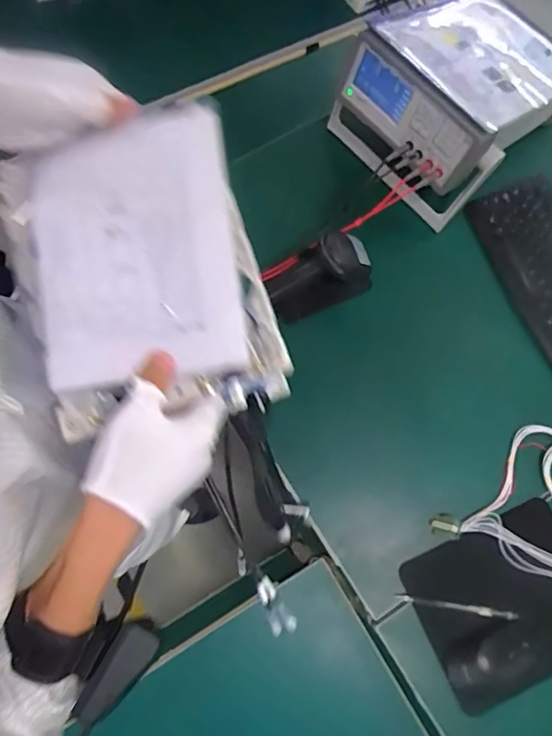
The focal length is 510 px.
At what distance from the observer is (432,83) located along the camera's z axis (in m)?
0.664

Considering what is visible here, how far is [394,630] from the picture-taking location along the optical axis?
2.163 ft

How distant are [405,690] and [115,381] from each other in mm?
602

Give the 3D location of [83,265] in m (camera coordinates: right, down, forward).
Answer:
(-0.148, -0.078, 0.390)

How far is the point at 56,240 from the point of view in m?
0.397

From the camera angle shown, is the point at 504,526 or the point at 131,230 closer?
the point at 131,230

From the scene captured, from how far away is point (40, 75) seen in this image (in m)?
0.354

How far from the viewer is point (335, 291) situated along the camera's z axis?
72.7 centimetres

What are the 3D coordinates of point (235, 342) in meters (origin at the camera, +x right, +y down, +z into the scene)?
(-0.031, -0.019, 0.388)

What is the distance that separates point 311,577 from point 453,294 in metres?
0.484

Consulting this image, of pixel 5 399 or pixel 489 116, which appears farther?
pixel 489 116

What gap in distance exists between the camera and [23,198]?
40.5 cm

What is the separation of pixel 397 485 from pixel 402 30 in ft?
2.102

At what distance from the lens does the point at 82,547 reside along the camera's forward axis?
1.068 feet

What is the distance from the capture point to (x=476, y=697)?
2.081 ft

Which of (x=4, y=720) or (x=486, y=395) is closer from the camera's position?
(x=4, y=720)

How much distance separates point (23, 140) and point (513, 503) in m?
0.711

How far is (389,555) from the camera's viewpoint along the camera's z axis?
68.8cm

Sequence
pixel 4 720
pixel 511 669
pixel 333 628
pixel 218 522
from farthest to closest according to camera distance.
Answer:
pixel 218 522 > pixel 333 628 > pixel 511 669 > pixel 4 720

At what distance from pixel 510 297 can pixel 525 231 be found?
11.4 cm

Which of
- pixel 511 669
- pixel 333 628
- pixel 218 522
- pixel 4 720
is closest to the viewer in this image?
pixel 4 720

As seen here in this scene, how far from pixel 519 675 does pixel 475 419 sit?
1.087 ft

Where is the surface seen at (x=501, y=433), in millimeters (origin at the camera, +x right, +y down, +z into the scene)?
(326, 94, 737)
